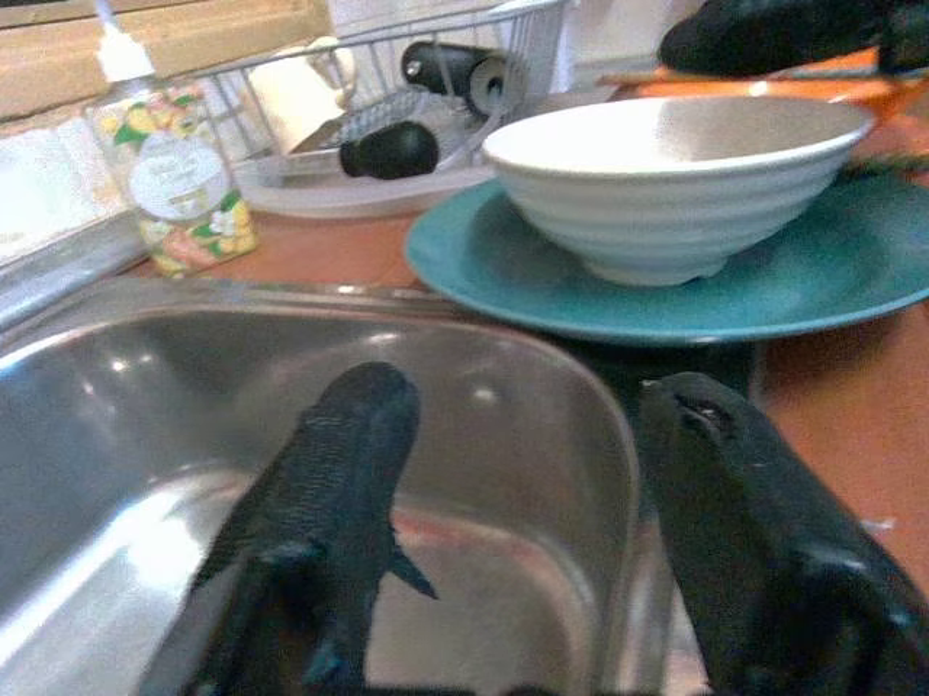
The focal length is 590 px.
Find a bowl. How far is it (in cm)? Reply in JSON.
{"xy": [668, 174], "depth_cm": 18.7}
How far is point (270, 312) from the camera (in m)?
0.34
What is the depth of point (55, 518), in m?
0.36
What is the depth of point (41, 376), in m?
0.34
